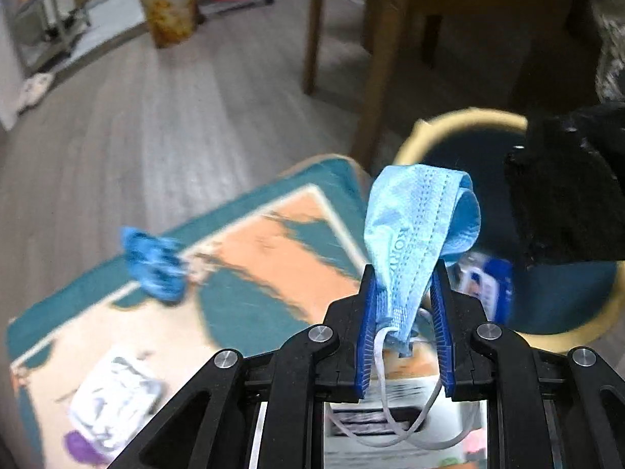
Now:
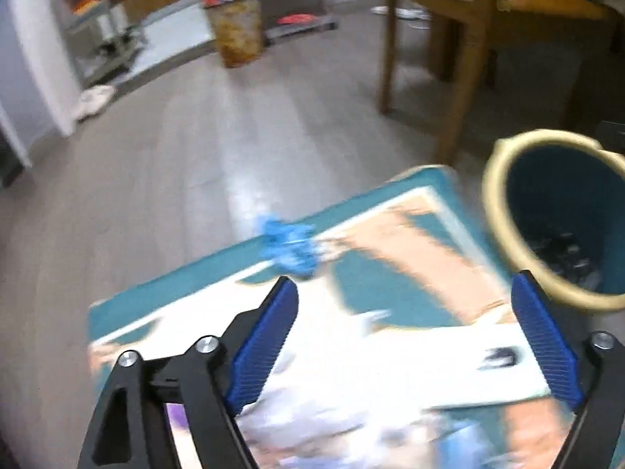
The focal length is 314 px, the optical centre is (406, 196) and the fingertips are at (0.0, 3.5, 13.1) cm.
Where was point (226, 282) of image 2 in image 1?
[102, 304]
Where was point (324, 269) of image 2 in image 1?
[190, 294]
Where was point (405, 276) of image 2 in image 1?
[282, 303]
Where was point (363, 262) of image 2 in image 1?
[235, 284]
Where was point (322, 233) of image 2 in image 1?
[192, 246]
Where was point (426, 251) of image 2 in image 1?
[311, 271]
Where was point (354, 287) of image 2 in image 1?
[222, 318]
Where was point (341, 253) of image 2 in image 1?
[207, 273]
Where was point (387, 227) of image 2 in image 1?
[267, 238]
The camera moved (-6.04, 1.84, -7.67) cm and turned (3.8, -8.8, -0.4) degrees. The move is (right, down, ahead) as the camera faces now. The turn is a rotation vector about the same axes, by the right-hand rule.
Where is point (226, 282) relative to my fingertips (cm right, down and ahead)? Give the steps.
Match in image 1: (102, 304)
Lens distortion: too large to triangulate
Depth ≈ 28.1 cm
Right of the camera ≈ -18.9 cm
Down from the camera ≈ 9.0 cm
Offset = (right, down, depth) - fingertips = (-18.9, 9.0, 28.1) - (0.0, 3.5, 13.1) = (-18.9, 5.5, 15.0) cm
Is that point where the fingertips would close? no
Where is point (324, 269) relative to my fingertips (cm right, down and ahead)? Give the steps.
Match in image 1: (190, 294)
Lens distortion: too large to triangulate
Depth ≈ 30.2 cm
Right of the camera ≈ -8.2 cm
Down from the camera ≈ 7.4 cm
Offset = (right, down, depth) - fingertips = (-8.2, 7.4, 30.2) - (0.0, 3.5, 13.1) = (-8.2, 3.9, 17.1) cm
Is that point where the fingertips would close? no
